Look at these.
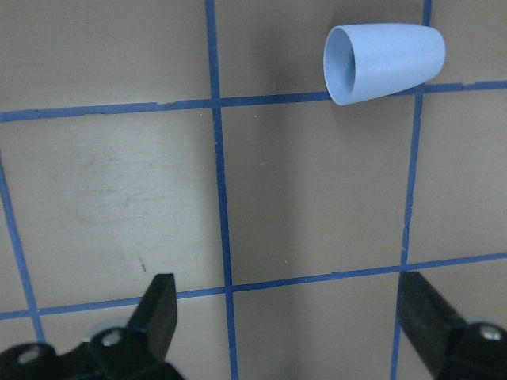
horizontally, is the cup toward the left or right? Right.
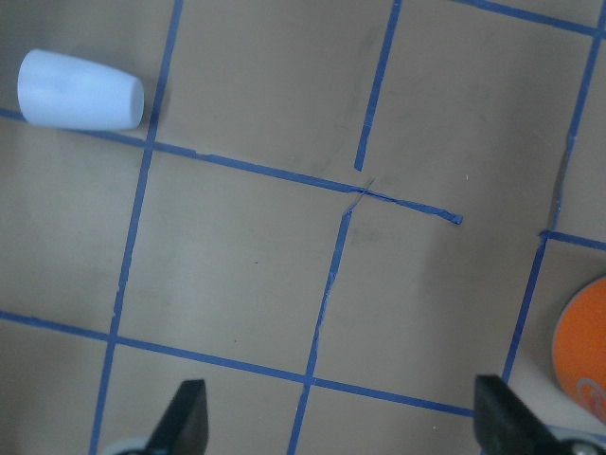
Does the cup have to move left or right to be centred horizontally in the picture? Right.
